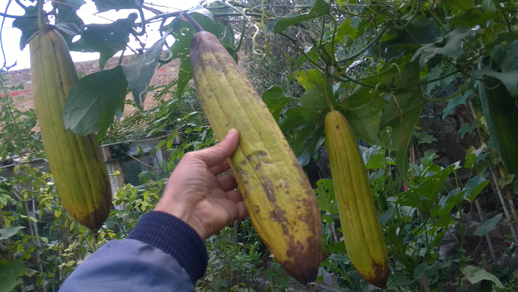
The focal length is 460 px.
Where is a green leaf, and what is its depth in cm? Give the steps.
Position in the image: (403, 116)
Edge pixels: (406, 183), (410, 62)
Span in pixels = sqrt((410 - 406)**2 + (183 - 62)**2) = 121 px
Real span ~ 16.9 cm
Distance = focal length * real span / span in pixels = 460 * 16.9 / 121 = 64.2 cm
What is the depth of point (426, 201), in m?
0.828
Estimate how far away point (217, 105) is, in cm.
47.0
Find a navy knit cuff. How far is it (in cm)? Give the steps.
Position in the image: (173, 241)
Edge pixels: (140, 217), (205, 264)
Span in pixels = sqrt((205 - 140)**2 + (264 - 217)**2) = 80 px
Real span ~ 8.8 cm
Distance = focal length * real span / span in pixels = 460 * 8.8 / 80 = 50.6 cm
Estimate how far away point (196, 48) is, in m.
0.501
